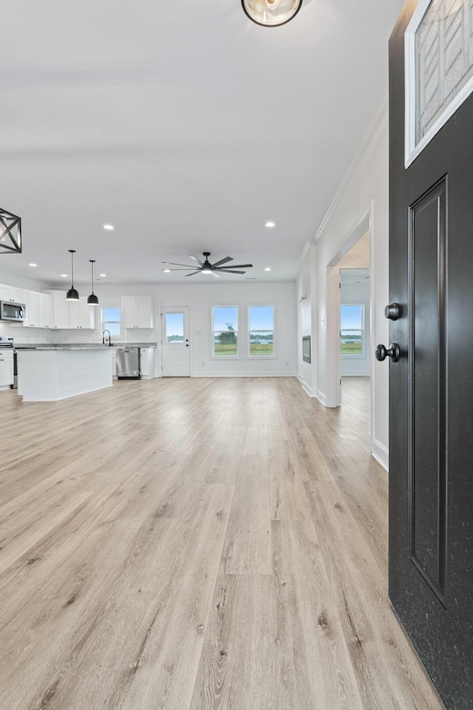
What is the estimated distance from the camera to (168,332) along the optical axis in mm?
10745

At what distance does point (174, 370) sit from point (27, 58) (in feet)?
28.9

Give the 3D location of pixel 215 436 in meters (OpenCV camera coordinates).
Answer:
(-0.20, 0.81, 3.81)

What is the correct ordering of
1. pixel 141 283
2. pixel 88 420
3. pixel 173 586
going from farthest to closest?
pixel 141 283 → pixel 88 420 → pixel 173 586

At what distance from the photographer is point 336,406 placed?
5489 mm

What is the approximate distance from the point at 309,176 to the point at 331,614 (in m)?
3.80

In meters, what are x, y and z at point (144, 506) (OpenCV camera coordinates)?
(-0.51, 0.85, 2.20)

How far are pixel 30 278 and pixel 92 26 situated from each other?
9375 mm

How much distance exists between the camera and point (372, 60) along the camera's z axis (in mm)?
2180

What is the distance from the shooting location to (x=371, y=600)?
4.35ft

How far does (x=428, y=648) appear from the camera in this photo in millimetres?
998

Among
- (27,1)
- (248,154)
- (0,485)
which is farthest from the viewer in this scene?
(248,154)

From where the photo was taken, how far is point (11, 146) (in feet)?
10.8

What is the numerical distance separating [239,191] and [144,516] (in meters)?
3.57

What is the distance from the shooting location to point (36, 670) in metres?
1.10

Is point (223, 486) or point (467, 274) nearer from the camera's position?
point (467, 274)

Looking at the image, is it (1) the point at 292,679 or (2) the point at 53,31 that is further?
(2) the point at 53,31

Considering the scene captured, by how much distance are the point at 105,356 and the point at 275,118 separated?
6.69 metres

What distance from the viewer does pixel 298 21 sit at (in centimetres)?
191

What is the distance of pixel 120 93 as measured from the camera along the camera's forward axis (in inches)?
99.7

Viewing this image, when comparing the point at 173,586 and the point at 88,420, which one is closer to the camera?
the point at 173,586

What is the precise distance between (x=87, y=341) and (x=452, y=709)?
11048 mm

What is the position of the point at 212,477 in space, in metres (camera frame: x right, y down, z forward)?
(-0.16, 0.84, 2.63)
